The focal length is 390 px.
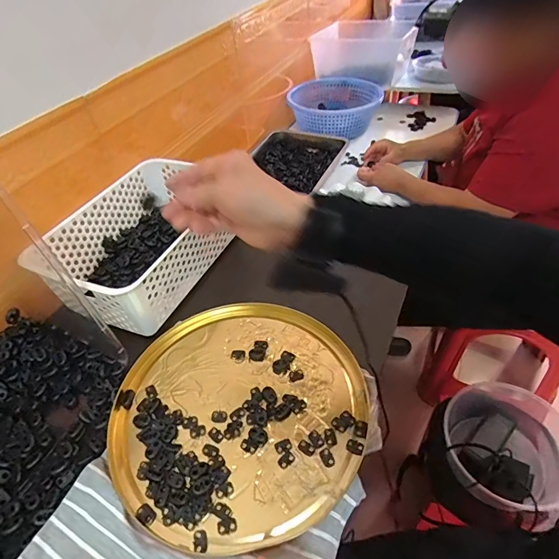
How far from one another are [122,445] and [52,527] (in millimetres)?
94

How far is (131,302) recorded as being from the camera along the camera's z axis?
0.497 meters

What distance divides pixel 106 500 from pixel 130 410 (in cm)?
10.3

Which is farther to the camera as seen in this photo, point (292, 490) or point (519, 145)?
point (519, 145)

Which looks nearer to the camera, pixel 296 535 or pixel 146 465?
pixel 296 535

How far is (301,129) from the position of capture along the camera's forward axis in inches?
46.93

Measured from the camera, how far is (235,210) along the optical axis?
34.9 centimetres

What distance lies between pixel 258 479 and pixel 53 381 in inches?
11.49

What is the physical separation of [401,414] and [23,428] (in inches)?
41.42

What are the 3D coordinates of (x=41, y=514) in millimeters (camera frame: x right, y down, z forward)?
(-243, 240, 395)

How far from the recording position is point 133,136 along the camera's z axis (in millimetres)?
678

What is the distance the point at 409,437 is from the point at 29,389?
1.046 m

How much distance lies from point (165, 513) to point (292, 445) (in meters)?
0.144

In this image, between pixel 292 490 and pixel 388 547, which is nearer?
pixel 292 490

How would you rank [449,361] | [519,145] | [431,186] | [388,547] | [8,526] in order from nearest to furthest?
[8,526], [388,547], [519,145], [431,186], [449,361]

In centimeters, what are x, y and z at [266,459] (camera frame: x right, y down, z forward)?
(-1.4, 19.3, 42.0)

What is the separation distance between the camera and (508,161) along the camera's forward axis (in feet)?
2.250

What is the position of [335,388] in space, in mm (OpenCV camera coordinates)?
(67, 131, 473)

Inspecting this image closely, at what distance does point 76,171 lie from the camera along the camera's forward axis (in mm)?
611

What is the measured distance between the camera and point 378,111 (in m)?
1.227

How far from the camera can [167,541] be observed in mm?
373

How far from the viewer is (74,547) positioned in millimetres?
376

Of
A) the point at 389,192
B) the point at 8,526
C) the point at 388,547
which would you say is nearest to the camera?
the point at 8,526
